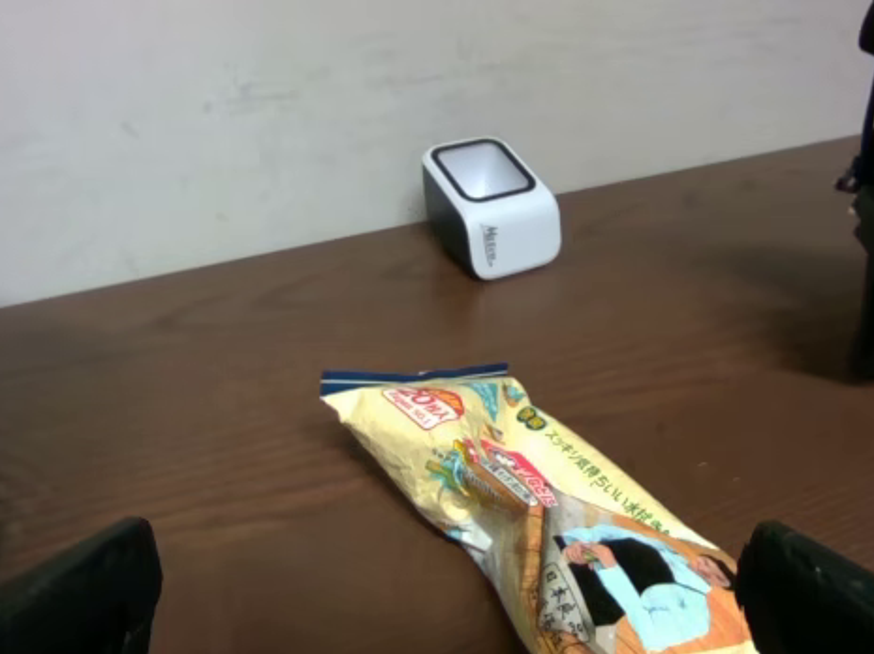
> If the hand keeps moving straight where it points, how far until the fingertips are level with the packet at <613, 581>? Round it.
That'd be 3 inches.
> For the next grasp on the packet at <613, 581>, shift left or shift right?
From what I can see, right.
> How much higher or lower than the tool line is the packet at <613, 581>, as seen by the wrist camera? Round it.
A correction of 4 inches down.
